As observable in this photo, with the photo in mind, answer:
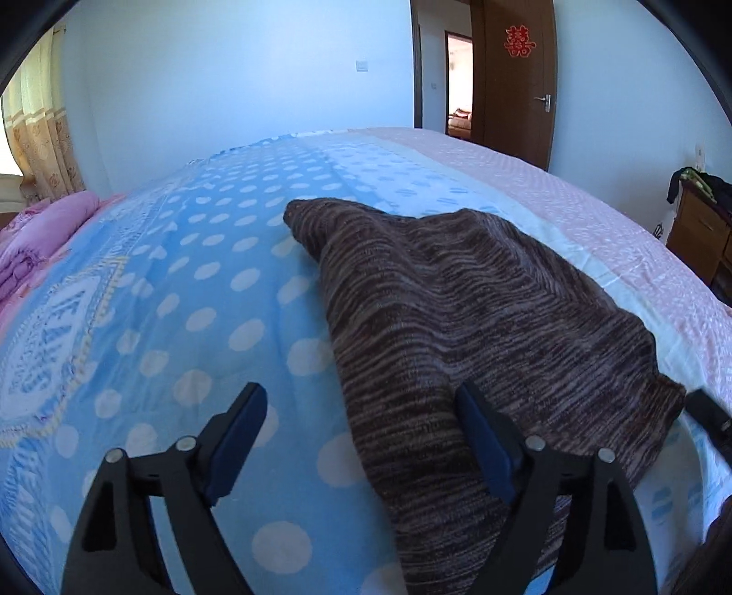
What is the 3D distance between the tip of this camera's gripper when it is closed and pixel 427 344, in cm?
3.9

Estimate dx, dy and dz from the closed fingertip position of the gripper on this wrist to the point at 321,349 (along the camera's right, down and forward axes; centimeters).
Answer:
(-2.3, -1.0, 4.8)

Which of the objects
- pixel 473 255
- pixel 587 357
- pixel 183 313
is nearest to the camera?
pixel 587 357

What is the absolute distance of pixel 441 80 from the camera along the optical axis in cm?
289.2

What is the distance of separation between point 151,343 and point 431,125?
437.9cm

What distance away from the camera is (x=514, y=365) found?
12.3cm

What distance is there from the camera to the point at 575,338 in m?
0.13

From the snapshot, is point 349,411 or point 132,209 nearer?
point 349,411

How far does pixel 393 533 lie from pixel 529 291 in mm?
158

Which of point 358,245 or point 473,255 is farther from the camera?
point 473,255

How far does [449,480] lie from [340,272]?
115 millimetres

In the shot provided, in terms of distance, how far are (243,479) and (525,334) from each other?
0.556 ft

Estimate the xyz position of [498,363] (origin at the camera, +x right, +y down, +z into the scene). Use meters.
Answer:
(0.070, 0.026, 0.125)

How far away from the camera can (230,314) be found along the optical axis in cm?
21.0

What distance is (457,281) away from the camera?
164mm

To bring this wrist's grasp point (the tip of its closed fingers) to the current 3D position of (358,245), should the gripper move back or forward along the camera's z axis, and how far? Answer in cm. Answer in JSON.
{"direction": "forward", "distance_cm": 2.7}

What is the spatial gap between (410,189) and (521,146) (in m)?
2.28

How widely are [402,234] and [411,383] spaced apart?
13.3cm

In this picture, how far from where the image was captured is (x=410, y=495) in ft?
0.29

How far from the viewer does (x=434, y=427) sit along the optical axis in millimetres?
94

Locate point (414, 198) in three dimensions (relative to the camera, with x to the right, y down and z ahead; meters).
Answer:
(0.076, -0.150, 0.346)

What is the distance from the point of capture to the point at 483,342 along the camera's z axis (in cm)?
13.3

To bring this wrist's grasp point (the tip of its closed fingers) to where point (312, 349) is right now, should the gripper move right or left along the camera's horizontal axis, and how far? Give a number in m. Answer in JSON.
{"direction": "left", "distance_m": 0.029}

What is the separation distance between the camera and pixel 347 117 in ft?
5.64

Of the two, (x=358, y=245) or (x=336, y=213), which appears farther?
(x=336, y=213)

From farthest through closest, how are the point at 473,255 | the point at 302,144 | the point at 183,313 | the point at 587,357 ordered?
the point at 302,144 > the point at 183,313 > the point at 473,255 > the point at 587,357

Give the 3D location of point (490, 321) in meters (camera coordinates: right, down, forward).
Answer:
(0.073, 0.006, 0.141)
